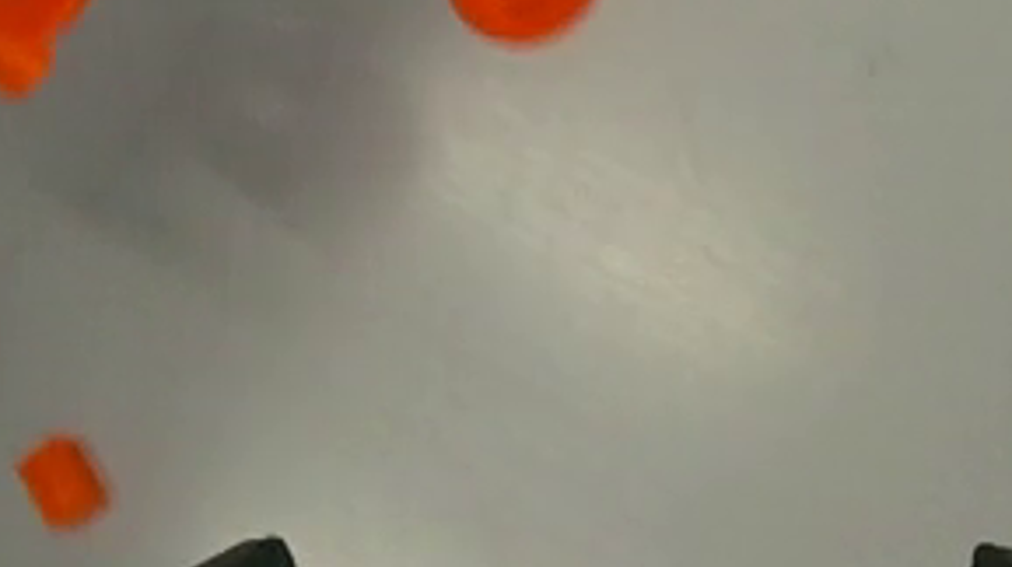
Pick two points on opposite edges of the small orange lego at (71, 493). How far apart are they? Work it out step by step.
Actual size ≈ 2.6 cm
Edges: (43, 445), (87, 521)
Size in pixels = √((87 − 43)² + (521 − 445)²) = 88 px
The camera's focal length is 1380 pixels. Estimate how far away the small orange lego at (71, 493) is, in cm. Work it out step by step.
Distance from the camera = focal length × actual size / size in pixels = 1380 × 2.6 / 88 = 40.8 cm
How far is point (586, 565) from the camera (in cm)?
37.9
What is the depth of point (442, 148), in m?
0.39
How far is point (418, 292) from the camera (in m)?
0.39
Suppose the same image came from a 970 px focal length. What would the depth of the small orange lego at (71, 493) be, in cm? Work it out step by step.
Distance from the camera = focal length × actual size / size in pixels = 970 × 2.6 / 88 = 28.7 cm
